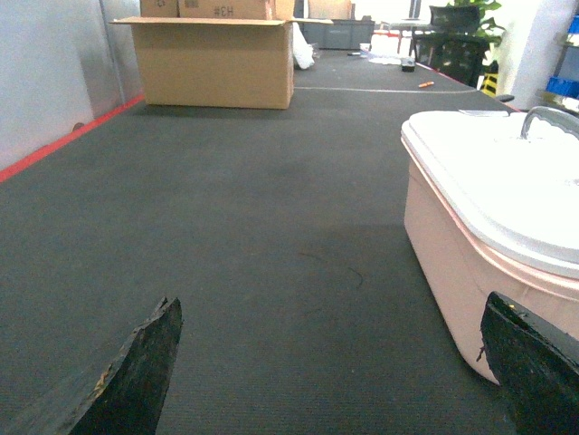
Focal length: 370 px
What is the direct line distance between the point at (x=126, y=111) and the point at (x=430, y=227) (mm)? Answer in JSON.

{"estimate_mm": 1029}

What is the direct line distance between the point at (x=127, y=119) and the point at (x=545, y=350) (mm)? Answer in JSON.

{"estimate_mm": 1154}

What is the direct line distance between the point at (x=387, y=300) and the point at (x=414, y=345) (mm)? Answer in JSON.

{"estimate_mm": 65}

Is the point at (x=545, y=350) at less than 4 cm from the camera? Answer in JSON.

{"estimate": false}

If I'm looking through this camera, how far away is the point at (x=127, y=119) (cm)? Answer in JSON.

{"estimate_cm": 104}

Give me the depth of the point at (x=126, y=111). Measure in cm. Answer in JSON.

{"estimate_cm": 110}

